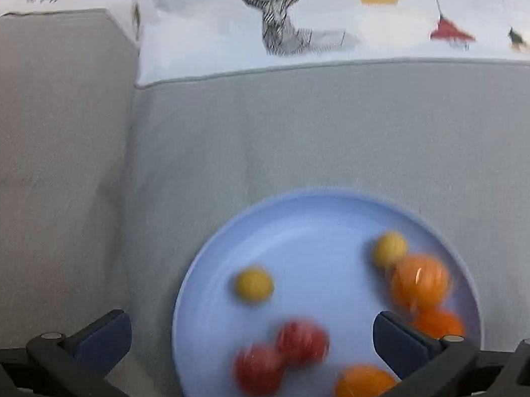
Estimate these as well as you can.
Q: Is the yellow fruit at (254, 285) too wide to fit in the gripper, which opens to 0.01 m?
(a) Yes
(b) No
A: a
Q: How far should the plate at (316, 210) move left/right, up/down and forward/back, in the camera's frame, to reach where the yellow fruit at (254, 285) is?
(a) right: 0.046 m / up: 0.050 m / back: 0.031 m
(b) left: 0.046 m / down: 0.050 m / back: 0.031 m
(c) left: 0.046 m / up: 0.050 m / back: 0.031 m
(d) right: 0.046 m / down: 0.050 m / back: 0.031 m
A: b
